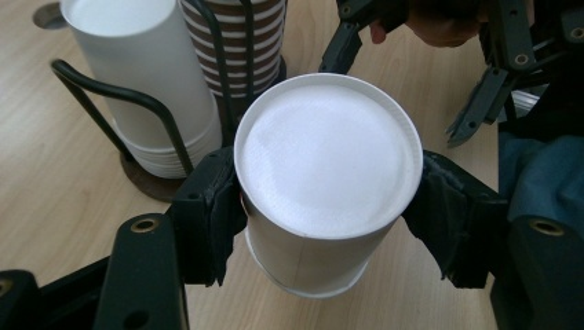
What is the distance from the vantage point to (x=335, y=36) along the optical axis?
17.6cm

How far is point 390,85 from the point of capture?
13.33 inches

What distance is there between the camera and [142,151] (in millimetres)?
214

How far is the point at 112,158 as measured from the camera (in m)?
0.266

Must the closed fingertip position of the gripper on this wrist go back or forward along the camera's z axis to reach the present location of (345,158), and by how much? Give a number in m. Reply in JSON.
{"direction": "back", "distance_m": 0.027}

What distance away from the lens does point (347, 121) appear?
9.3 centimetres

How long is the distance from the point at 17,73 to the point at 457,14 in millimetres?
402

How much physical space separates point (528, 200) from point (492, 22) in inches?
7.66

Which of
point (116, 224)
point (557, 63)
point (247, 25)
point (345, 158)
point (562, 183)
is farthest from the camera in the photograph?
point (562, 183)

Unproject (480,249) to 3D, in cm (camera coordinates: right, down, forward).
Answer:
(4.7, 2.1, 7.4)

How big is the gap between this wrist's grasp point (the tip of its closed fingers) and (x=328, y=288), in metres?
0.042

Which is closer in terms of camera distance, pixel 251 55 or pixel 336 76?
pixel 336 76

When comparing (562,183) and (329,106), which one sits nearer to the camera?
(329,106)

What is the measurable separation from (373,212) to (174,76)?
14.6cm

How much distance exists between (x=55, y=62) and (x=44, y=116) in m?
0.180

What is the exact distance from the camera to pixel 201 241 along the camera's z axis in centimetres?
7.3

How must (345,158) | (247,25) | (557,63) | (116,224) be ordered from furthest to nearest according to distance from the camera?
(116,224) > (247,25) > (557,63) > (345,158)

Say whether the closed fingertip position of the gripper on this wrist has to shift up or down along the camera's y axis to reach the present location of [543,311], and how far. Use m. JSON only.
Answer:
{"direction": "down", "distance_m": 0.017}

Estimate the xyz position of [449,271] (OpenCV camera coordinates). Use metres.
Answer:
(0.042, 0.028, 0.078)

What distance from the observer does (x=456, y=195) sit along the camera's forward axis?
0.077 m

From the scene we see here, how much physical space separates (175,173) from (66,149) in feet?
0.370

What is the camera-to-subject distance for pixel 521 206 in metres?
0.269

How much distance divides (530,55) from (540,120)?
0.256 metres

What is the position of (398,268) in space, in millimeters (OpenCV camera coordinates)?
(87, 85, 244)

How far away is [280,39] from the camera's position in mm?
271

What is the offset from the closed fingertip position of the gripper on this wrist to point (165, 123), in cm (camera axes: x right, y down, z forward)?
(-7.8, -3.0, 4.9)

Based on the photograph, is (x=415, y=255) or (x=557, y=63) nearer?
(x=557, y=63)
